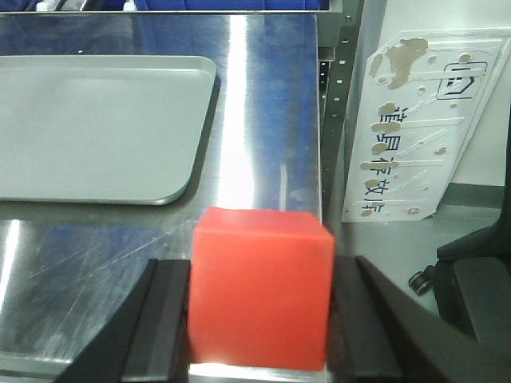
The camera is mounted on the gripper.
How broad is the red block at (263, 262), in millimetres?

To fit around the red block at (263, 262), the fingers should spread 31 mm.

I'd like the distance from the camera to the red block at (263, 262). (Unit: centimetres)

The estimated depth of the red block at (263, 262) from the camera is 8.8 cm.

